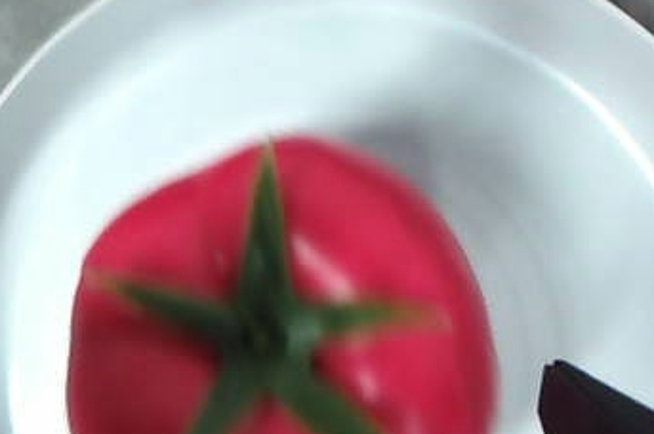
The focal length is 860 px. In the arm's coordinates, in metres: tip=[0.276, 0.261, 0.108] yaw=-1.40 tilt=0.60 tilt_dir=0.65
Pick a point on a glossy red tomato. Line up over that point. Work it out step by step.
Glossy red tomato: pixel (281, 364)
Where the gripper would land: (250, 386)
Error right in the picture ~ 0.005 m
Error up in the picture ~ 0.003 m
Picture right, in the arm's axes = (cos(yaw), sin(yaw)) = (cos(-1.40), sin(-1.40)) = (0.170, -0.985)
Picture up, in the arm's axes = (-sin(yaw), cos(yaw)) = (0.985, 0.170)
Move = error right * picture right + error up * picture up = 0.005 * (0.170, -0.985) + 0.003 * (0.985, 0.170) = (0.004, -0.004) m
Goal = tip + move = (0.276, 0.261) + (0.004, -0.004) = (0.280, 0.257) m
Length of the move = sqrt(0.004**2 + (-0.004)**2) = 0.006 m
Already lined up (within 0.02 m)? 0.006 < 0.02, so yes
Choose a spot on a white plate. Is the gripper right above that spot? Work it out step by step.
White plate: pixel (75, 113)
Where the gripper would land: (250, 386)
Error right in the picture ~ -0.058 m
Error up in the picture ~ 0.059 m
Picture right, in the arm's axes = (cos(yaw), sin(yaw)) = (cos(-1.40), sin(-1.40)) = (0.170, -0.985)
Picture up, in the arm's axes = (-sin(yaw), cos(yaw)) = (0.985, 0.170)
Move = error right * picture right + error up * picture up = -0.058 * (0.170, -0.985) + 0.059 * (0.985, 0.170) = (0.048, 0.067) m
Goal = tip + move = (0.276, 0.261) + (0.048, 0.067) = (0.324, 0.328) m
Length of the move = sqrt(0.048**2 + 0.067**2) = 0.082 m
Lined up (within 0.02 m)? 0.082 >= 0.02, so no
